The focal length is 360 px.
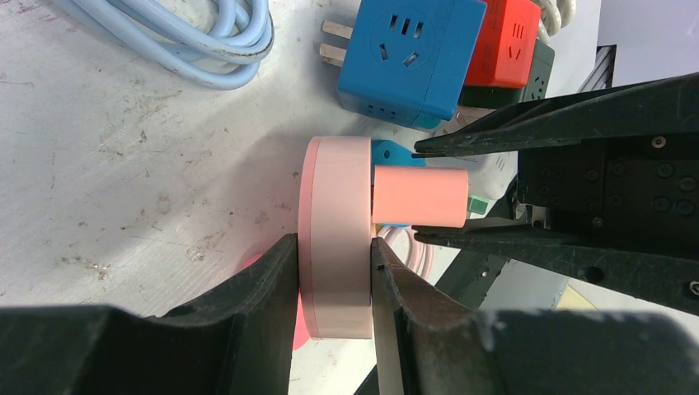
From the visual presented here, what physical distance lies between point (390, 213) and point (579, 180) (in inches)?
4.12

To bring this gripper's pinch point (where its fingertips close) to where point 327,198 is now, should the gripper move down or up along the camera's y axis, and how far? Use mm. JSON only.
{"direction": "up", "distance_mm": 18}

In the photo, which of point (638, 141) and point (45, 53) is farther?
point (638, 141)

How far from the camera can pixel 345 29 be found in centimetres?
20.3

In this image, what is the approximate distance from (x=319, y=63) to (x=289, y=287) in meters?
0.139

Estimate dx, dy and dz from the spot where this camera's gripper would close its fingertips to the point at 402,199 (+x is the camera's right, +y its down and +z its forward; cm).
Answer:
(3.0, -1.8, 1.0)

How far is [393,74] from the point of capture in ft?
0.559

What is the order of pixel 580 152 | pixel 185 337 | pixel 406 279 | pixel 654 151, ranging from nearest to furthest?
pixel 185 337 → pixel 406 279 → pixel 654 151 → pixel 580 152

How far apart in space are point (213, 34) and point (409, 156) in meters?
0.152

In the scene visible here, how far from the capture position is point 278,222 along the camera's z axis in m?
0.218

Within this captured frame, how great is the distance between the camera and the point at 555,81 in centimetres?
47.5

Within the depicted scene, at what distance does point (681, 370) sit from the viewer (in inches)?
1.18

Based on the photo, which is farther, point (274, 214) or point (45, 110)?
point (274, 214)

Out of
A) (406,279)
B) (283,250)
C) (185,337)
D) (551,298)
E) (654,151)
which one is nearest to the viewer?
(185,337)

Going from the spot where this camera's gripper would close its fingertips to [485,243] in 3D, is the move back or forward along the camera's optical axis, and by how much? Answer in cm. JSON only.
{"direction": "forward", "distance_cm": 2.0}

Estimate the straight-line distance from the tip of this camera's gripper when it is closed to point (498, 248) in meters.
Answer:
0.080

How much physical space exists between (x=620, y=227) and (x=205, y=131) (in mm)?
205

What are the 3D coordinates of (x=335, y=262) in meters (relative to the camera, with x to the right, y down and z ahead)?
(-0.005, 0.023, 0.137)

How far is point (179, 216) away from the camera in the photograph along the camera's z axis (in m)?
0.174

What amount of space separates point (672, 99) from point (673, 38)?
2.045ft

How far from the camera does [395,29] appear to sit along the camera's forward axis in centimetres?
16.8

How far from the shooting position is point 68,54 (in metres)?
0.130

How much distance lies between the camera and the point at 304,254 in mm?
137

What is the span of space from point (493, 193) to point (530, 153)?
0.383ft

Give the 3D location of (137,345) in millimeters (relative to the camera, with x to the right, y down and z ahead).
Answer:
(-26, 17, 43)

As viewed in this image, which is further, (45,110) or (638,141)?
(638,141)

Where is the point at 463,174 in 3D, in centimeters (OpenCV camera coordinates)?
(5.2, -1.2, 15.9)
